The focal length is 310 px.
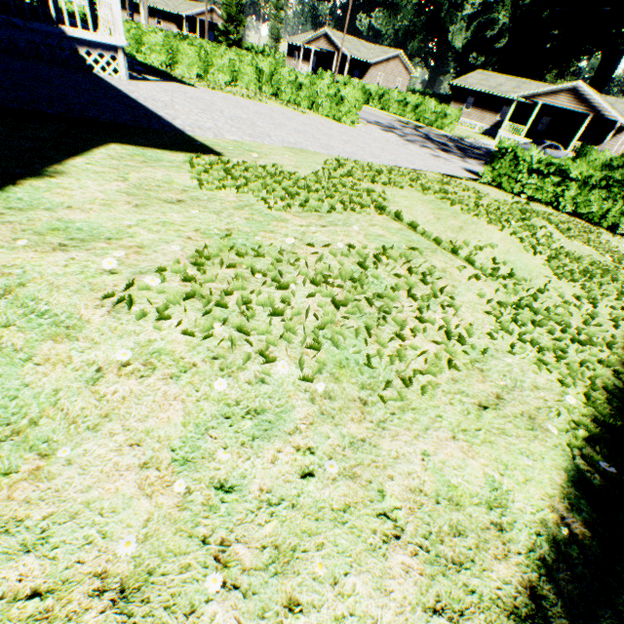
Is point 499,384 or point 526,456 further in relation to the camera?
point 499,384

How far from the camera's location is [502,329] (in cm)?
347

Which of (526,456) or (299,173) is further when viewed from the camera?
(299,173)

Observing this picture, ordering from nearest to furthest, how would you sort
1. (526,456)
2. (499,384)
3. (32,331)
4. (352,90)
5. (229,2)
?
(32,331)
(526,456)
(499,384)
(352,90)
(229,2)

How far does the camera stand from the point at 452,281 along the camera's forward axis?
11.8 ft

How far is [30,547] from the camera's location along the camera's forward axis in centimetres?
125

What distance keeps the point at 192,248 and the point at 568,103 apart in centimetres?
4509

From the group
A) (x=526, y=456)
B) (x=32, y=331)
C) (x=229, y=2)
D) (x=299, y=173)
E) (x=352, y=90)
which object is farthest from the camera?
(x=229, y=2)

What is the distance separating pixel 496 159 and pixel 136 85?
15.1 metres

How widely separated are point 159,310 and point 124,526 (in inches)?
43.1

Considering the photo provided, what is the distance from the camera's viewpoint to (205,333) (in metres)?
1.96

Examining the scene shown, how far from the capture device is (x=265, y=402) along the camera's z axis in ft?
6.16

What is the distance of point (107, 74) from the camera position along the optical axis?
9039 mm

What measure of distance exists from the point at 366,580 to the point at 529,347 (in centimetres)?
296

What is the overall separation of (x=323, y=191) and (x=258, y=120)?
769 centimetres

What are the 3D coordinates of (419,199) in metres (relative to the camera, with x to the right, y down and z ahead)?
(1.88, -1.96, 5.44)

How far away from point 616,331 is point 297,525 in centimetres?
487

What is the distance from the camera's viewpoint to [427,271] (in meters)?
3.46

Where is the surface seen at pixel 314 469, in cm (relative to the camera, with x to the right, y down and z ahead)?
(1, 91, 180)

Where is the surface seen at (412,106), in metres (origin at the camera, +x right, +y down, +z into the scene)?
(10.93, -22.22, 33.78)

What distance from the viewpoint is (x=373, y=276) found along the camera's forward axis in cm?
297

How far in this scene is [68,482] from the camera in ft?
4.78
